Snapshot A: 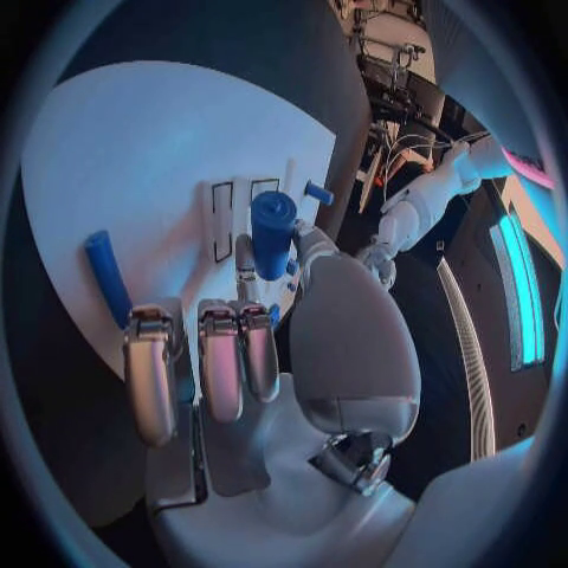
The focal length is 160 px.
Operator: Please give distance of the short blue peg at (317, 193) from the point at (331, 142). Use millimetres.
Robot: 124
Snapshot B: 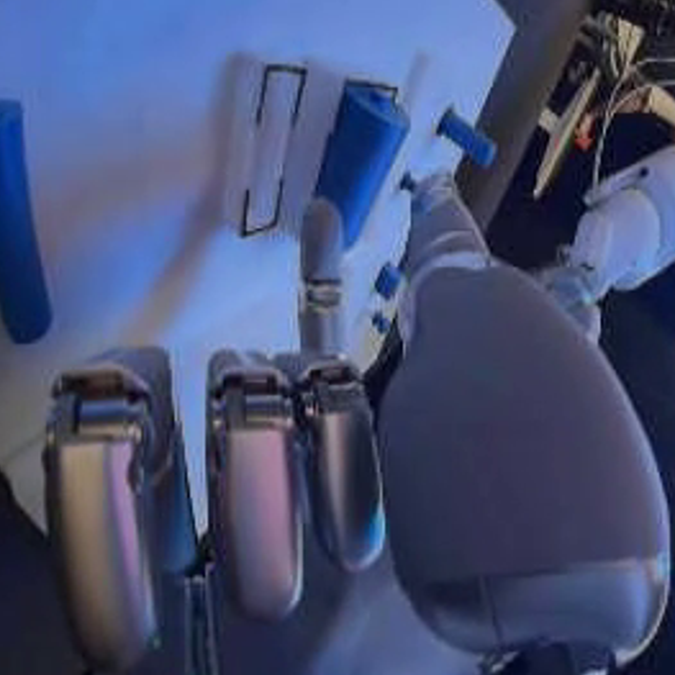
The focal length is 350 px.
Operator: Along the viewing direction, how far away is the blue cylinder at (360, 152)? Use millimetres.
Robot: 134
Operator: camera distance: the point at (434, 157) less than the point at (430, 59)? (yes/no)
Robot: no
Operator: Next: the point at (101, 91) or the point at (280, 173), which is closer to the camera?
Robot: point at (101, 91)
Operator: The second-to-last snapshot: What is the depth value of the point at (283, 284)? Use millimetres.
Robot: 342
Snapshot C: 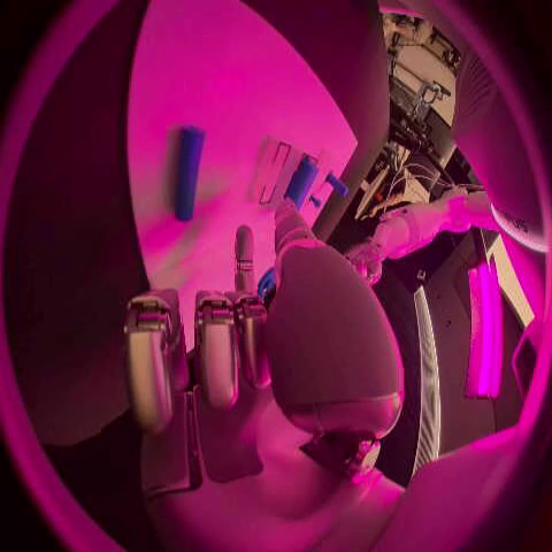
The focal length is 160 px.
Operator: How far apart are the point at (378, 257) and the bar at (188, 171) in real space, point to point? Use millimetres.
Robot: 451
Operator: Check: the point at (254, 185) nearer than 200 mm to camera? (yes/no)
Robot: yes
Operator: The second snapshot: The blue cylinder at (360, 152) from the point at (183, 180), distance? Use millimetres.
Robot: 70
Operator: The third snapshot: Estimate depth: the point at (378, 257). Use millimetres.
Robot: 367
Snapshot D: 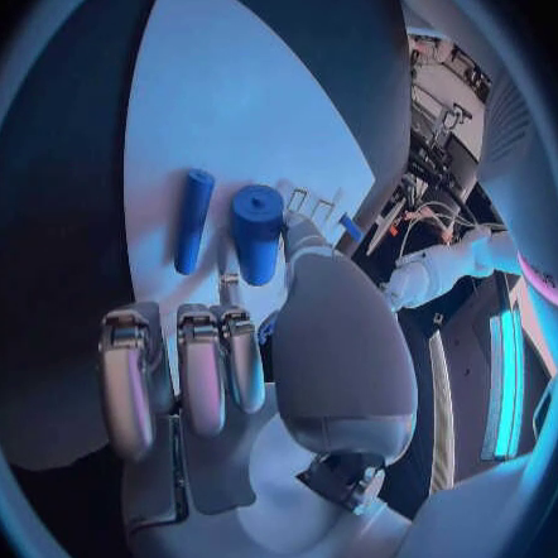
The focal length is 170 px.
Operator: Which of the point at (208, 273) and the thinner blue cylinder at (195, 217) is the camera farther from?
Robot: point at (208, 273)
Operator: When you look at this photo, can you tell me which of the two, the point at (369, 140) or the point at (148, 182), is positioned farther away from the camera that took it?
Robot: point at (369, 140)
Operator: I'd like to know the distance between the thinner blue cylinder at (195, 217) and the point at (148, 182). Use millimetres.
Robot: 28
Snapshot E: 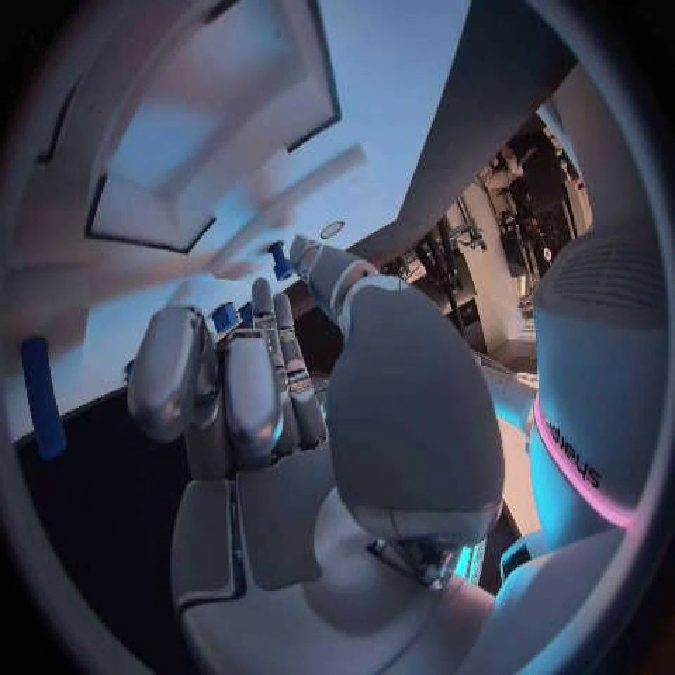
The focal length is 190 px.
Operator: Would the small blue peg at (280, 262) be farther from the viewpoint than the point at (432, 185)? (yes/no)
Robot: no
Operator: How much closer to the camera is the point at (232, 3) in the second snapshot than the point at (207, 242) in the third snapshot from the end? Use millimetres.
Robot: 63
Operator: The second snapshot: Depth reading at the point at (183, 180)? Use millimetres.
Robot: 112
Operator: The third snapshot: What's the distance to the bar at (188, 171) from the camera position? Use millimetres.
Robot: 76
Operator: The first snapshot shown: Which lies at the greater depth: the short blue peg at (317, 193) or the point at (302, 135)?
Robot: short blue peg at (317, 193)
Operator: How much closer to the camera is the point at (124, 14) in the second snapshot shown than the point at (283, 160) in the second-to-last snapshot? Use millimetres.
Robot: 53
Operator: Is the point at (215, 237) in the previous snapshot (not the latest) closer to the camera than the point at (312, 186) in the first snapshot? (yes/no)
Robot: yes
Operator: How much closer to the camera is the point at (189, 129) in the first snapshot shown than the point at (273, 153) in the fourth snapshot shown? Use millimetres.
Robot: 34
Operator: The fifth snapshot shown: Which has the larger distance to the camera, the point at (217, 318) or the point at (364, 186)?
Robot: point at (217, 318)
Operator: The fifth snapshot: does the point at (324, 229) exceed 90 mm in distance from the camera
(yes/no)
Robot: yes
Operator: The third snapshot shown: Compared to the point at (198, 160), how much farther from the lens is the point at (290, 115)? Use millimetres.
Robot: 42
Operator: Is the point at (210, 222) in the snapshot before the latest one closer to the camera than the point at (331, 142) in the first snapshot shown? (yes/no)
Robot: yes
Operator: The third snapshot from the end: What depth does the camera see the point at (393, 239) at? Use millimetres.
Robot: 359
